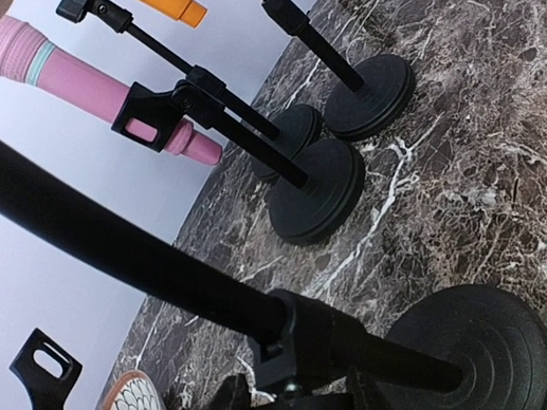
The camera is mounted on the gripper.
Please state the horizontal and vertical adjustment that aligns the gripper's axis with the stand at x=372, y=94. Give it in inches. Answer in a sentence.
The sideways and vertical offset from the gripper's axis to the stand at x=372, y=94 is 3.0 inches to the right and 1.6 inches up.
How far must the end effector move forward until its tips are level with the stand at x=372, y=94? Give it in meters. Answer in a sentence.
Ignoring sideways offset, the stand at x=372, y=94 is ahead of the fingertips along the tool axis by 0.282 meters.
